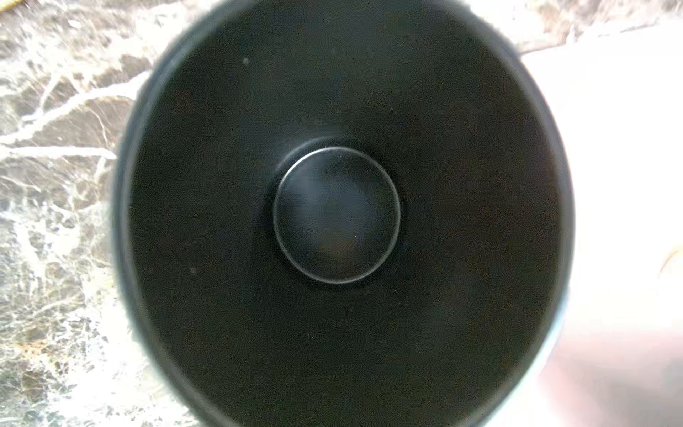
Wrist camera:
- Can you tell if the spot at (327, 378) is closer to the camera than the spot at (531, 37)?
- yes
- Give an estimate of the distance between the spot at (597, 145) and the spot at (110, 43).
- 37.1 cm
- What's the distance between the spot at (531, 37) and the spot at (93, 188)?
- 34.6 cm
- Is the separation between the spot at (110, 43) and the camera under 42 cm?
- yes
